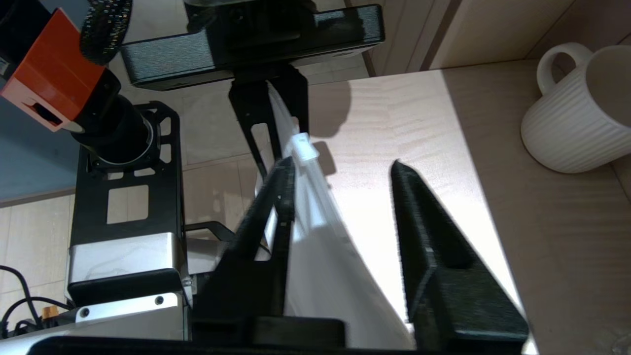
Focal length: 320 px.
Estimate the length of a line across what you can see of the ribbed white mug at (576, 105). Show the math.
True size ≈ 12.8 cm
Opposite edges: (576, 43), (576, 172)
Size in pixels = 172 - 43 = 129 px
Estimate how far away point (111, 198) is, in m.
0.494
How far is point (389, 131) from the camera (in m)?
0.362
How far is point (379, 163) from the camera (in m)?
0.349
